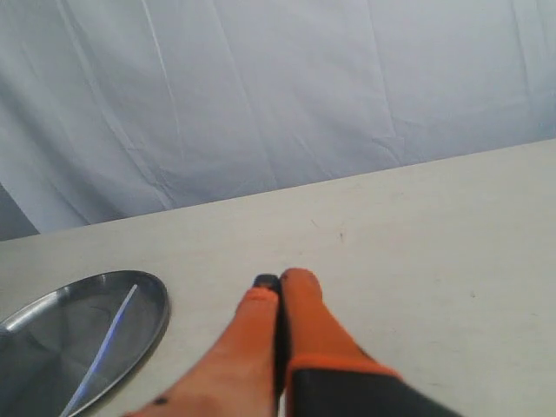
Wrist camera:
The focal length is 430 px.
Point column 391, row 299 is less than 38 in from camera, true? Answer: yes
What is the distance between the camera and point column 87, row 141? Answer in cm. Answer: Roughly 91.2 cm.
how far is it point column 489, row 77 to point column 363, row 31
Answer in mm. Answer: About 216 mm, straight-line.
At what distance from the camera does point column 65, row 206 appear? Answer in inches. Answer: I'd say 39.6 in.
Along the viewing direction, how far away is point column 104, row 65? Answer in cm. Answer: Its depth is about 82.0 cm.
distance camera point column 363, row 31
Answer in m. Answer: Close to 0.701 m.
